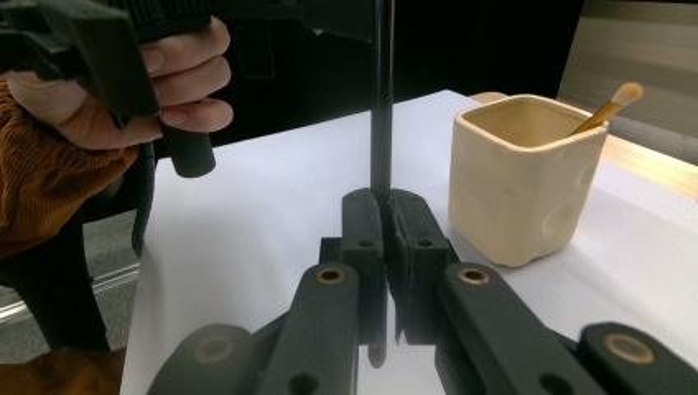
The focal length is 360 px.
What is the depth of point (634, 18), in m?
1.216
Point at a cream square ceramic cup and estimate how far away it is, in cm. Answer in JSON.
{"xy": [522, 165], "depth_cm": 22.7}
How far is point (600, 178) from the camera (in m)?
0.367
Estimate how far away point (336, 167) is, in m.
0.452
